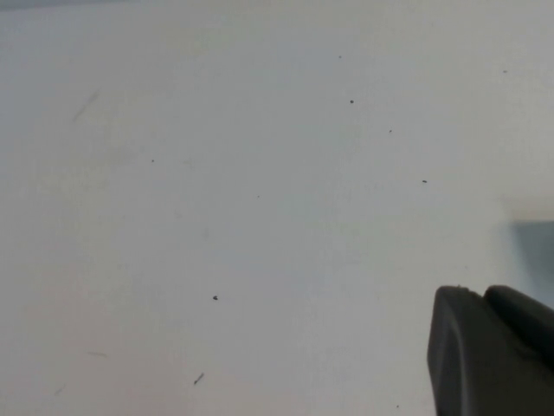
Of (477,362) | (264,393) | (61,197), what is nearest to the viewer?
(477,362)

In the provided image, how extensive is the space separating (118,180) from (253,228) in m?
0.102

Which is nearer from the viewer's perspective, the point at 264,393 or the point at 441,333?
the point at 441,333

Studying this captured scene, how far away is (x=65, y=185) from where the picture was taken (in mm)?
346

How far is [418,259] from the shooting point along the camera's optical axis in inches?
10.96

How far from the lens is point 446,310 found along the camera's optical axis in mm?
102

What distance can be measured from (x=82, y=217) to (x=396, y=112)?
21.5cm

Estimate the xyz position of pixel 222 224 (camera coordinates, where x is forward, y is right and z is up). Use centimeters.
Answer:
(30.8, -3.1, -0.5)

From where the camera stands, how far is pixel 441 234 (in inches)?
11.26

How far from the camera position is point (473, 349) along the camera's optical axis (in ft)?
0.273

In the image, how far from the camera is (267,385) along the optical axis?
247mm

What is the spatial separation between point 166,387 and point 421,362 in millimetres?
121

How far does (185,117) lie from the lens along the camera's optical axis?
1.247ft

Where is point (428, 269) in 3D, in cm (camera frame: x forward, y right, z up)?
(27.4, 8.1, -2.9)

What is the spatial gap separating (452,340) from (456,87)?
0.311 meters

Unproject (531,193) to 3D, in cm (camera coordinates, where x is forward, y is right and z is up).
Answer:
(29.7, 14.5, 1.2)

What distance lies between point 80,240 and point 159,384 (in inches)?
4.21

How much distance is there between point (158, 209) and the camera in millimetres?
321

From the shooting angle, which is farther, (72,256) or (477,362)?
(72,256)

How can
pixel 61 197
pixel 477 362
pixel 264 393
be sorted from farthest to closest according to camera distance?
pixel 61 197
pixel 264 393
pixel 477 362

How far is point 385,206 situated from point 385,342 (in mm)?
82

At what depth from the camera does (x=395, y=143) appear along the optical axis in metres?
0.335

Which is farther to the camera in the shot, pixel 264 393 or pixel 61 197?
pixel 61 197
